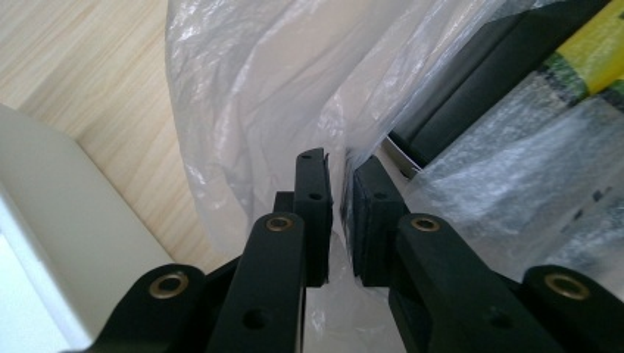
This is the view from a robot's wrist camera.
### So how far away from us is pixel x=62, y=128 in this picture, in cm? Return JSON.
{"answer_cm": 20.7}

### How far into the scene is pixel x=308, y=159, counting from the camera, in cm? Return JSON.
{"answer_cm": 10.6}

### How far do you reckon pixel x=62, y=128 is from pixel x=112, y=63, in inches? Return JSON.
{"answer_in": 2.1}

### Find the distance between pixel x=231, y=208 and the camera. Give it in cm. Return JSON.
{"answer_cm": 16.3}

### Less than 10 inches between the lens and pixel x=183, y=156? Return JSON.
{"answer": true}

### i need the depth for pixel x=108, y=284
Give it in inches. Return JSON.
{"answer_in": 4.1}

